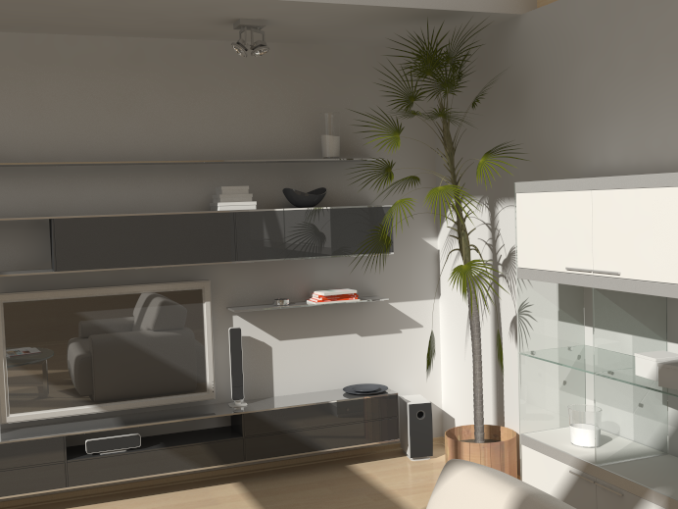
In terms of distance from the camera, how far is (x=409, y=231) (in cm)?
586

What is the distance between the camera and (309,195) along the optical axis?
5.32 m

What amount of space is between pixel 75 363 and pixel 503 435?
2.55 metres

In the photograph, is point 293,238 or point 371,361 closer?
point 293,238

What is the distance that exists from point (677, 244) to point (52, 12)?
322 centimetres

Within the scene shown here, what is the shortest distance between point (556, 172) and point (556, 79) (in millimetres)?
484

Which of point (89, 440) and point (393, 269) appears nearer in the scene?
point (89, 440)

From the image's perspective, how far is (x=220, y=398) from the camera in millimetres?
5447

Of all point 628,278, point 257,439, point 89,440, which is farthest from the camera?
point 257,439

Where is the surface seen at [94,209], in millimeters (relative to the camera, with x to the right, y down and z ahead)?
(-1432, -264, 5125)

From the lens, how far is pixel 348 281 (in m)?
5.72

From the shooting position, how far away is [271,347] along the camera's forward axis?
5.55m

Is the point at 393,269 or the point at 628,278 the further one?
the point at 393,269

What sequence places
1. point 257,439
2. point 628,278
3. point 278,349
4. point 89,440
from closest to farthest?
point 628,278, point 89,440, point 257,439, point 278,349

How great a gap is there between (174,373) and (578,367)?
8.14ft

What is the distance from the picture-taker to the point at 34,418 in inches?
196

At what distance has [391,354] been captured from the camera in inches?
230

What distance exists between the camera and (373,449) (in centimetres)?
583

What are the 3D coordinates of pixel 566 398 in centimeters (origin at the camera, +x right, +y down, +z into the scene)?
(117, 74, 443)

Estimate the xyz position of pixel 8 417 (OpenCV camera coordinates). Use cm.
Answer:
(-186, 91, 492)

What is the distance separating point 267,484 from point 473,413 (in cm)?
139

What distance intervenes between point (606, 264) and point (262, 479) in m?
2.72

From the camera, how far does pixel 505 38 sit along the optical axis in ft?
16.4
